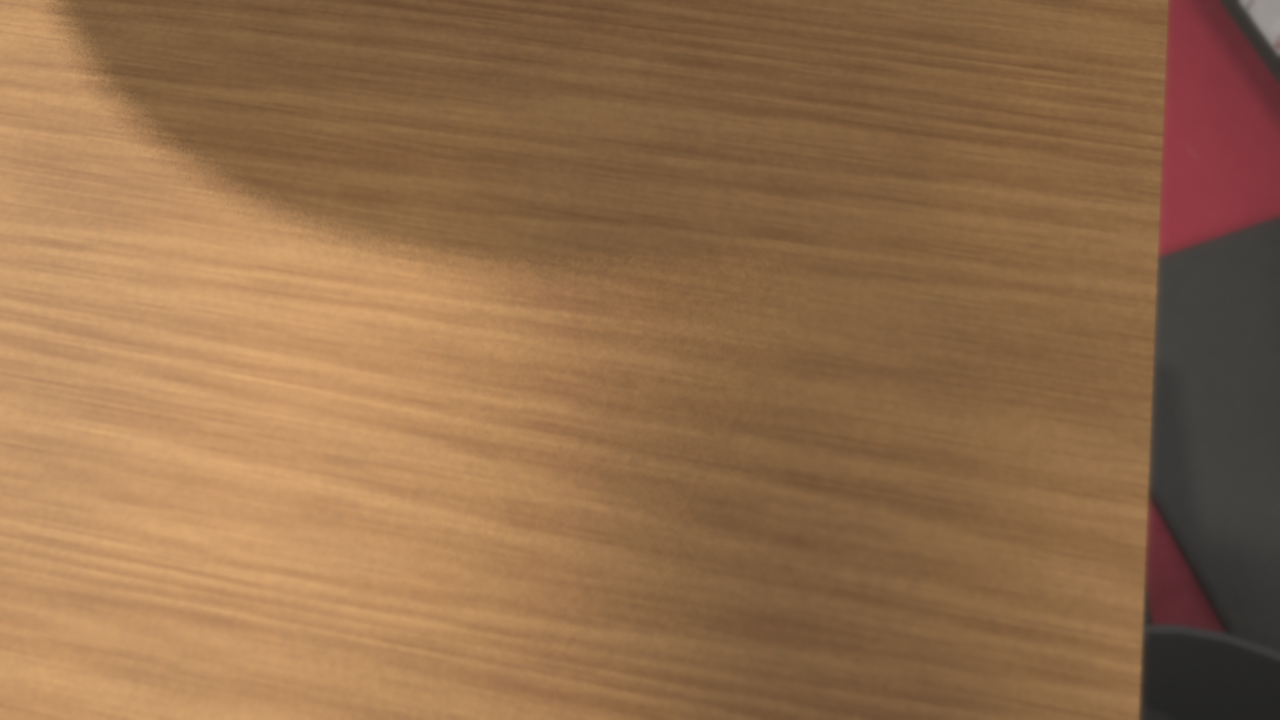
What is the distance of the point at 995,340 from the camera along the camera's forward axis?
0.131m

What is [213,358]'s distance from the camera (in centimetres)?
13.5

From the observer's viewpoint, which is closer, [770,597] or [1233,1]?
[770,597]

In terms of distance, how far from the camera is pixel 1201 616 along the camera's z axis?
23.30 inches

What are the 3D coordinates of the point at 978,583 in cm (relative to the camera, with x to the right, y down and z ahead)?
(3.2, 2.1, 12.0)

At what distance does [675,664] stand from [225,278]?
0.215 ft

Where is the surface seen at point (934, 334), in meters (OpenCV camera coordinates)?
(0.031, -0.003, 0.132)

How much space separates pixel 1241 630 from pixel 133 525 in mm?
568

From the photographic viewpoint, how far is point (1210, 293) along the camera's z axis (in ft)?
2.144

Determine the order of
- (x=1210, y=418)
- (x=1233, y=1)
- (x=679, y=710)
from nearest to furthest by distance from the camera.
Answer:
(x=679, y=710) < (x=1233, y=1) < (x=1210, y=418)

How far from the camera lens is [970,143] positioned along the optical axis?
14.2cm

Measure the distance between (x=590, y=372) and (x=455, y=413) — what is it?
0.048 feet

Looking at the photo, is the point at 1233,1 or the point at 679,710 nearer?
the point at 679,710

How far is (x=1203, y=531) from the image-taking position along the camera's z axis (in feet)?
1.966

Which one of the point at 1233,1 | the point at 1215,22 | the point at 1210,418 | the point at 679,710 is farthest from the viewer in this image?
the point at 1215,22

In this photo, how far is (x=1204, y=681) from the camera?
1.696 ft

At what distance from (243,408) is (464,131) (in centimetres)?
4.1

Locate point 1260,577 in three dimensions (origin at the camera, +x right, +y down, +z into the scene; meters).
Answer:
(0.291, 0.102, 0.588)

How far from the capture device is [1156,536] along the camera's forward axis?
24.00 inches

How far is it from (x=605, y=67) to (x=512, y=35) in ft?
0.041

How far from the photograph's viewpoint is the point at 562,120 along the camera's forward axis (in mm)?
146

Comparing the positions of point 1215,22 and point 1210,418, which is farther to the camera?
point 1215,22

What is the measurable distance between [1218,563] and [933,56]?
20.54 inches
